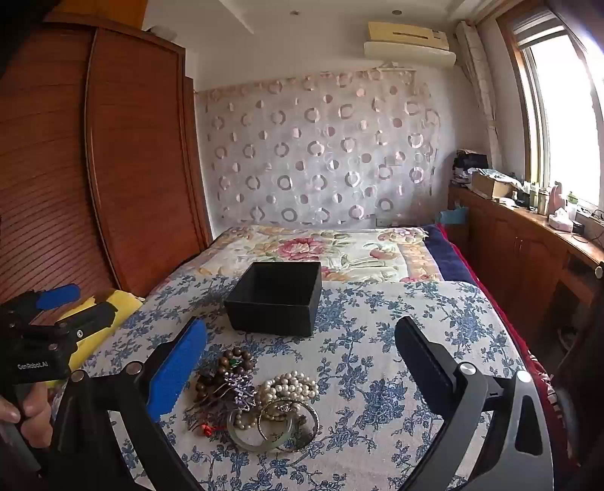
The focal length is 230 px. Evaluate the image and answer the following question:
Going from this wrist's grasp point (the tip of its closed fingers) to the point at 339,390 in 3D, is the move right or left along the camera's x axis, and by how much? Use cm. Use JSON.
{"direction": "right", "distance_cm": 4.3}

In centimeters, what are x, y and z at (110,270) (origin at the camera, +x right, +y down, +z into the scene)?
(-83.0, 6.8, 76.1)

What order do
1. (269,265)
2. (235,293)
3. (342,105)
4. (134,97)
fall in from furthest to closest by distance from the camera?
(342,105) > (134,97) > (269,265) > (235,293)

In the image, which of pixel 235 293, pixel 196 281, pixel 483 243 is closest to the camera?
pixel 235 293

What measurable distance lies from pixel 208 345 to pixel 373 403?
24.5 centimetres

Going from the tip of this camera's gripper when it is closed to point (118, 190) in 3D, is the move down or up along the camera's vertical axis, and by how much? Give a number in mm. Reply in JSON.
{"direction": "up", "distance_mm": 321}

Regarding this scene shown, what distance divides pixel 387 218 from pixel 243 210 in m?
1.460

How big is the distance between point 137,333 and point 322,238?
1.202 m

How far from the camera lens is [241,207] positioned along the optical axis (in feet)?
7.686

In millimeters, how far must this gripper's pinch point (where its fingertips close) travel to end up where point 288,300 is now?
265

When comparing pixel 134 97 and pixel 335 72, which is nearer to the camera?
pixel 134 97

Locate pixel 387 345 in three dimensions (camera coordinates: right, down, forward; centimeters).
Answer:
(11.7, 12.3, 28.2)

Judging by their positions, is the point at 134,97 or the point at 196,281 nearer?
the point at 196,281

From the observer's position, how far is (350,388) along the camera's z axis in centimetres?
23.2

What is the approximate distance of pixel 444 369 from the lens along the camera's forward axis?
0.062m

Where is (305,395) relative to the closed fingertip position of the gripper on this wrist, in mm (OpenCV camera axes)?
(4, 117, 91)

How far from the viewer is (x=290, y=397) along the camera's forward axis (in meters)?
0.215

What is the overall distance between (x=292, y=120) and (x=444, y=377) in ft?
7.373

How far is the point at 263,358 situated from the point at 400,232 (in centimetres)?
133.1

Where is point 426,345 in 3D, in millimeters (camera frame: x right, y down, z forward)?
(49, 35, 76)

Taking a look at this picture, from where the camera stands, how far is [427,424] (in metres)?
0.166

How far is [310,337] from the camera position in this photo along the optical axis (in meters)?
0.319

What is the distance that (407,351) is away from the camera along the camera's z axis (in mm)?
89

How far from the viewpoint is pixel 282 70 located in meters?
1.712

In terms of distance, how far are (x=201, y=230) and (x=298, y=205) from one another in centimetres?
105.6

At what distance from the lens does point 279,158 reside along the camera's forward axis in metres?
2.075
